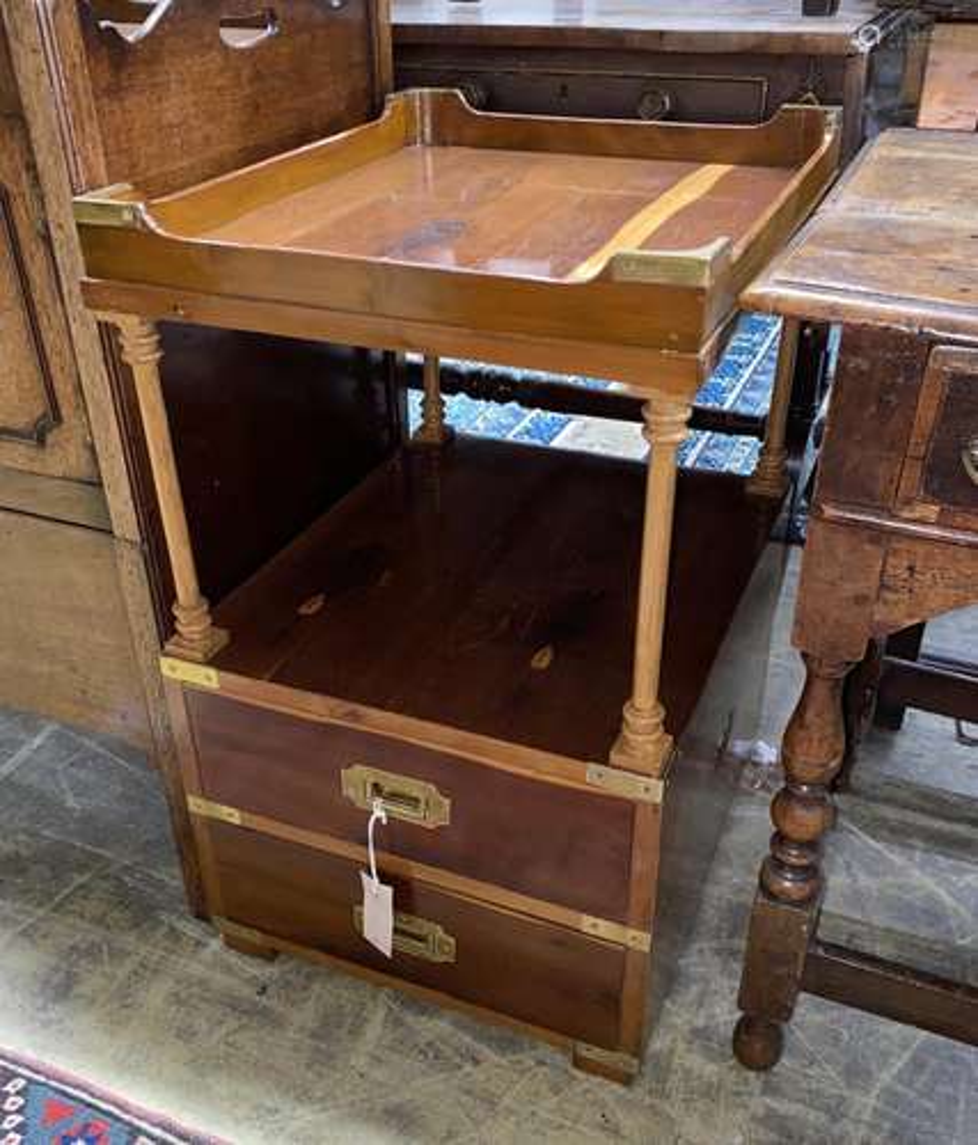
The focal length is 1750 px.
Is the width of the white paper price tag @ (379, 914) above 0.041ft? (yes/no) Yes.
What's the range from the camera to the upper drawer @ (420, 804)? 4.6ft.
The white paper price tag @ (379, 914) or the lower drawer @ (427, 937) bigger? The lower drawer.
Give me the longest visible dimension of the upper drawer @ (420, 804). 1.2ft.
